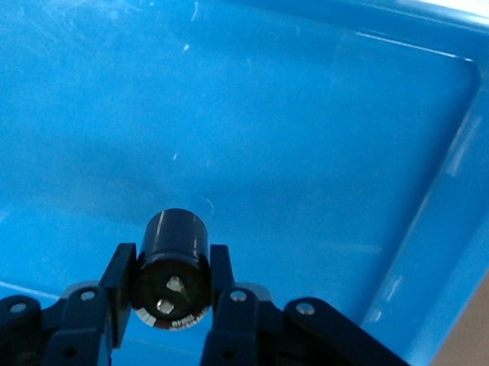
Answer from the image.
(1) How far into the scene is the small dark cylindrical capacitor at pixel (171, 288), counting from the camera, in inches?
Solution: 5.4 inches
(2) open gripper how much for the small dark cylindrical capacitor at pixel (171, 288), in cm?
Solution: 2.6 centimeters
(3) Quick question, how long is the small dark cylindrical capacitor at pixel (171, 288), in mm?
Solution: 50 millimeters
